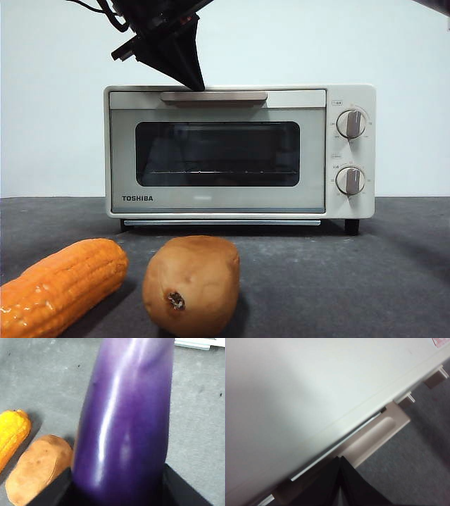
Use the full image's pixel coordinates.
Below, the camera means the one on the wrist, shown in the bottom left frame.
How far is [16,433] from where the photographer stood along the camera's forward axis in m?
0.401

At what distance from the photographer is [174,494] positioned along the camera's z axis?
0.094 metres

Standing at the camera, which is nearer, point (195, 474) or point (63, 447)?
point (195, 474)

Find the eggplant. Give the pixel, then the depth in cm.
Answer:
(126,427), 9.4 cm

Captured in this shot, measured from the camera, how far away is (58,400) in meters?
0.435

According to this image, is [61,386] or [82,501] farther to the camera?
[61,386]

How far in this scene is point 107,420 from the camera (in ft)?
0.315

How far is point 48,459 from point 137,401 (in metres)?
0.266

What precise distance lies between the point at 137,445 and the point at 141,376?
23 mm

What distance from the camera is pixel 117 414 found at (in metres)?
0.095

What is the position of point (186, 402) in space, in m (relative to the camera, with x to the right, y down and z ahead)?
(0.095, -0.025, 0.371)

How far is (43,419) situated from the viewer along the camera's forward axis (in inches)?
16.90

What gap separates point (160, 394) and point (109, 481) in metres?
0.034

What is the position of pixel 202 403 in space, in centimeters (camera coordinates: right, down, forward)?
(11.3, -2.3, 36.4)

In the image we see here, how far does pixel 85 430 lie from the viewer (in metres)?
0.101

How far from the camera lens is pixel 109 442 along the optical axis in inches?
3.75

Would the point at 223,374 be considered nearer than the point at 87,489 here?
No

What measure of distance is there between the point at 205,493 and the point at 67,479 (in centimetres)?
24.8
